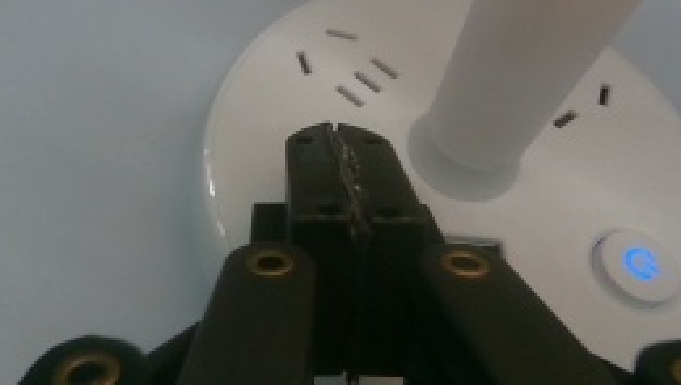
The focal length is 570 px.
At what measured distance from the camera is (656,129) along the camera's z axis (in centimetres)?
14.0

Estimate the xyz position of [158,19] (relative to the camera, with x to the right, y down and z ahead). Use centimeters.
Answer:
(-5.8, -5.5, 17.3)

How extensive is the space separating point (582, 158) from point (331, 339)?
0.081 m

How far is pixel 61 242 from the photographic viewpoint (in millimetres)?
135

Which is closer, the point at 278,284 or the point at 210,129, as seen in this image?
the point at 278,284

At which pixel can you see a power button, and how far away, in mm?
(640, 265), 118 mm

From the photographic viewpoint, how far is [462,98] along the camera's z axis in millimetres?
106

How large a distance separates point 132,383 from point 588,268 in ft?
0.308

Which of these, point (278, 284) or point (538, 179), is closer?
point (278, 284)

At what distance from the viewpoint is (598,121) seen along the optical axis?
138 mm

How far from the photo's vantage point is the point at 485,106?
0.339 ft

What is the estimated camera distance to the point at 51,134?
0.148 meters

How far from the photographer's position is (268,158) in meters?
0.121

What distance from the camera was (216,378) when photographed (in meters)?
0.053

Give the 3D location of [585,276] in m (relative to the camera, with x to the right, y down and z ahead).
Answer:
(0.047, 0.016, 0.118)

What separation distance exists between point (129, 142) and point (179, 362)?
101mm

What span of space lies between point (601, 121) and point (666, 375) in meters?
0.089

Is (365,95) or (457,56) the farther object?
(365,95)
